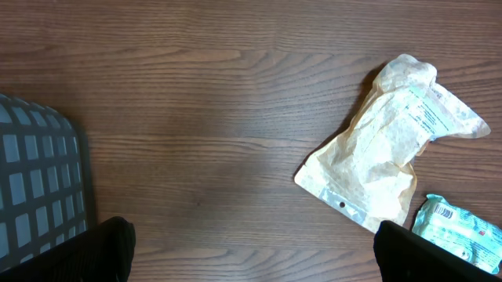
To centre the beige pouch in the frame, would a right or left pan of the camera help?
Right.

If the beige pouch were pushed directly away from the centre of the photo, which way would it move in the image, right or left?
Right.

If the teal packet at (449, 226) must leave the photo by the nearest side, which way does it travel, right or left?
Right.

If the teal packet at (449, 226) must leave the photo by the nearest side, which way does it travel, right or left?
Right.

